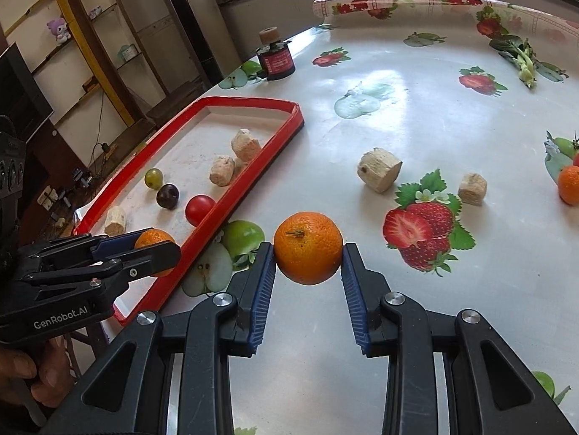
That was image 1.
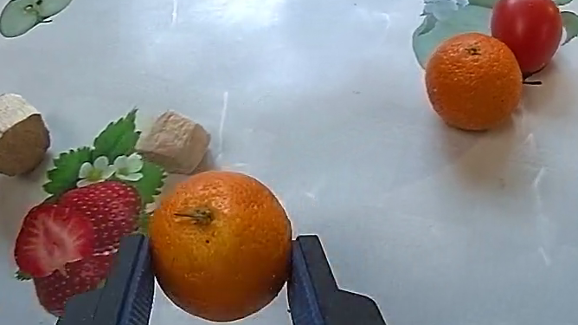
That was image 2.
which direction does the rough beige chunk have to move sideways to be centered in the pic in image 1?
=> left
